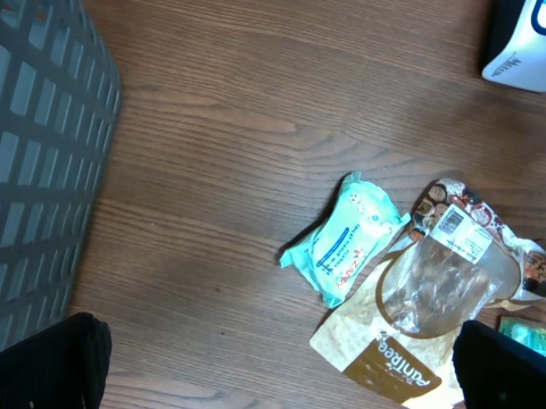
[request] Please tell me the depth of the spot at pixel (361, 33) as seen from the camera.
[reply] The spot at pixel (361, 33) sits about 393 mm away.
[request] Estimate the distance between the camera and the spot at pixel (125, 63).
[reply] The depth is 380 mm.
[request] Estimate how far from the lens the spot at pixel (243, 188) is.
[reply] It's roughly 382 mm from the lens.
[request] Along the viewing direction, how far away is the spot at pixel (124, 21)?
[reply] About 382 mm.
[request] Estimate depth: the spot at pixel (118, 21).
[reply] Roughly 381 mm from the viewpoint.
[request] At what distance from the camera does the spot at pixel (248, 315) appear?
[reply] I'd estimate 379 mm.
